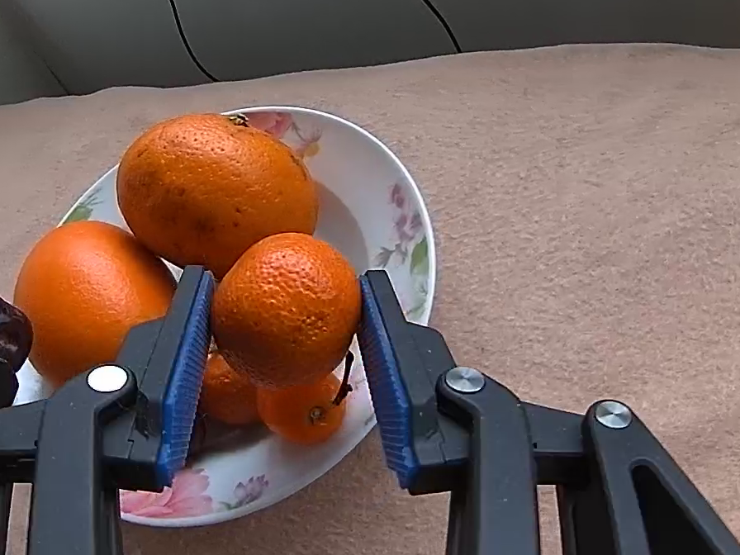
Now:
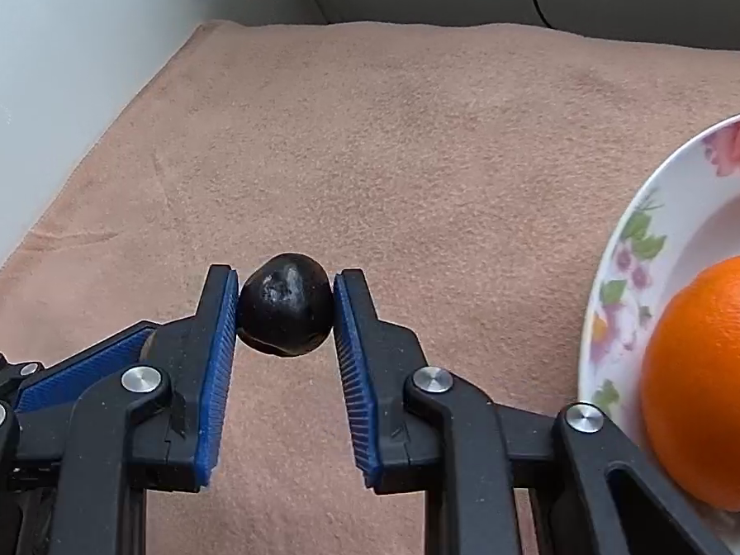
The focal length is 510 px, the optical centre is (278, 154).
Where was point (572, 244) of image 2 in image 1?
hidden
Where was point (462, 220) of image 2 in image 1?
[34, 230]
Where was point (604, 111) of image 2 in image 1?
hidden
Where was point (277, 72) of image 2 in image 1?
out of view
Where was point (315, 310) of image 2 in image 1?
moved
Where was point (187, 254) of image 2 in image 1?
out of view
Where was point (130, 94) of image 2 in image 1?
out of view
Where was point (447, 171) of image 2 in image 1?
[36, 199]
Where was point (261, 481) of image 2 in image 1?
out of view
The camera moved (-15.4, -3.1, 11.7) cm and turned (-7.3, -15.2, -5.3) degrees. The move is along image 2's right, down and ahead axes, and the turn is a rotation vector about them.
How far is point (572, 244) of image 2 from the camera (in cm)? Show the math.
Same point in image 1: hidden, so can't triangulate
Estimated depth ≈ 17.5 cm
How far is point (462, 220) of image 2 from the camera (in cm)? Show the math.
Same point in image 1: (34, 230)
Lens distortion: too large to triangulate
Estimated depth ≈ 21.0 cm
